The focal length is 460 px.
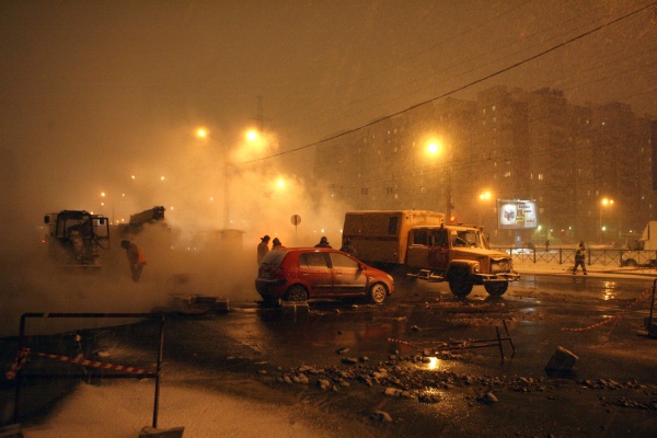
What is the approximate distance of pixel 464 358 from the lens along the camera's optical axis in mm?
7188

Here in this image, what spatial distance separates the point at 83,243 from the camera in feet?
64.6

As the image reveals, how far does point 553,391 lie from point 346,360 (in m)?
2.79

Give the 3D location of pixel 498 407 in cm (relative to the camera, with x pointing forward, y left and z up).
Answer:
(516, -191, -212)

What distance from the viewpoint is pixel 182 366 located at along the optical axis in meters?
6.55

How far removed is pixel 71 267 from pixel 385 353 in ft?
48.9

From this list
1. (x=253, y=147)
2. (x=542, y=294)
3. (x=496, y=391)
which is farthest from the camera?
(x=253, y=147)

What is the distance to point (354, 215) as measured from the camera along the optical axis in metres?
19.3

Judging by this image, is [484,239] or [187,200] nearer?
[484,239]

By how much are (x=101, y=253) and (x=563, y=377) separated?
774 inches

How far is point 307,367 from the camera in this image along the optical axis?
6.45 meters

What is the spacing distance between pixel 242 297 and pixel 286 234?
1189 inches

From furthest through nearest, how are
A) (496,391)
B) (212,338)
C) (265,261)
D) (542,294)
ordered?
1. (542,294)
2. (265,261)
3. (212,338)
4. (496,391)

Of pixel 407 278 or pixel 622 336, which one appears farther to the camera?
pixel 407 278

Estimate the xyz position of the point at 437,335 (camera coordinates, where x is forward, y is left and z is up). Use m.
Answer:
(8.95, -2.12, -2.27)

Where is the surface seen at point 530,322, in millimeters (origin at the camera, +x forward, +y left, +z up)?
(10484, -4612, -2362)

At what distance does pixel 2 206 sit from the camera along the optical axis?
72.8m

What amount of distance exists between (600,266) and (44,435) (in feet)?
110

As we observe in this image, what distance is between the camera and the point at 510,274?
14797mm

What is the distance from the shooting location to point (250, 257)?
30.2 metres

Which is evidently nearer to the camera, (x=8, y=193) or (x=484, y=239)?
(x=484, y=239)

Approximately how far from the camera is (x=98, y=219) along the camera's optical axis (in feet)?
65.7

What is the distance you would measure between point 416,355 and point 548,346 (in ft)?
8.48
